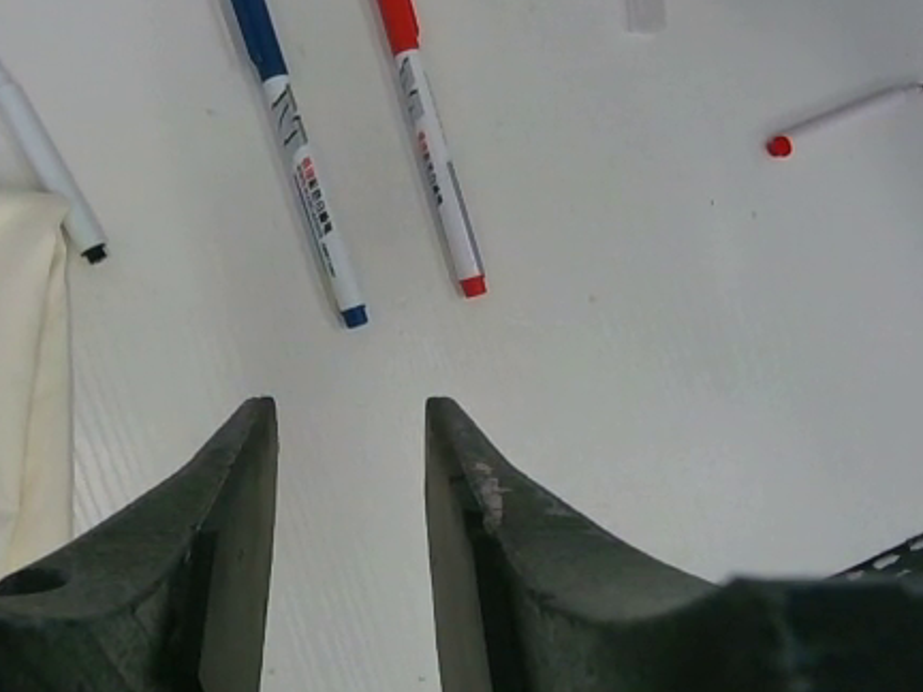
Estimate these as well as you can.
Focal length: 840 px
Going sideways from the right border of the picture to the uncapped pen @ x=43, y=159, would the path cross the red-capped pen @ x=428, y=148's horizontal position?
yes
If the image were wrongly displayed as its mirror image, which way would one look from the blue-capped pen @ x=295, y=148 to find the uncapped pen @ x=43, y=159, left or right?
right
